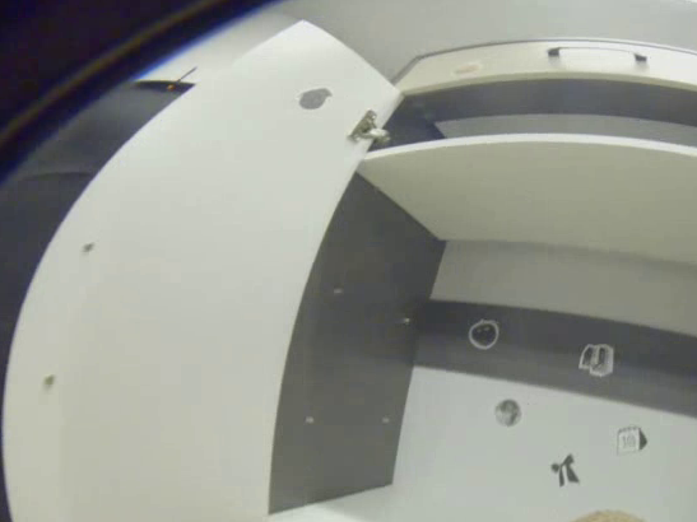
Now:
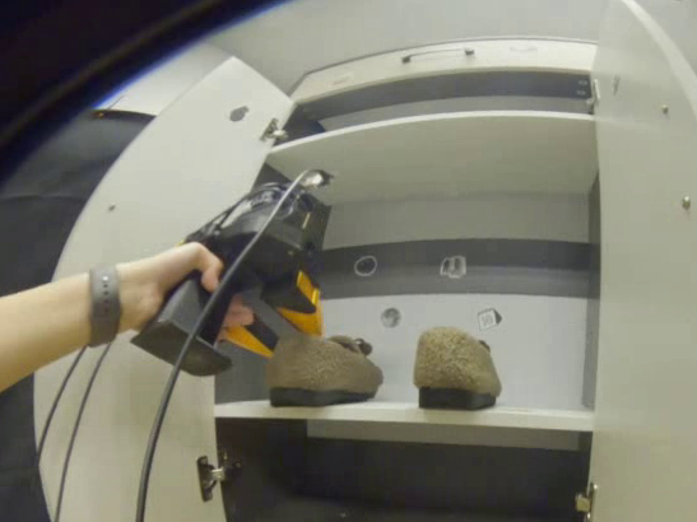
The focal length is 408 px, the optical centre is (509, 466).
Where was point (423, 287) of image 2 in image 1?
[554, 379]
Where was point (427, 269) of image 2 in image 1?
[563, 355]
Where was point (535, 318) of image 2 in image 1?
[688, 450]
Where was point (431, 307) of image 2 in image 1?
[561, 412]
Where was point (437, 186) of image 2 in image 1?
[588, 241]
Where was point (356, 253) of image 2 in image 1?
[472, 314]
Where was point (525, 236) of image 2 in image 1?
[693, 331]
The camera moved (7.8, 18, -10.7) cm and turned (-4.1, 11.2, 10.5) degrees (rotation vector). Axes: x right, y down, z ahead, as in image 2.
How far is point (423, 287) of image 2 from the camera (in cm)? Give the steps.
Same point in image 1: (554, 379)
Lens distortion: too large to triangulate
Depth ≈ 63.2 cm
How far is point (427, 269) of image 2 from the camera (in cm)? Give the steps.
Same point in image 1: (563, 355)
Lens distortion: too large to triangulate
Depth ≈ 62.5 cm
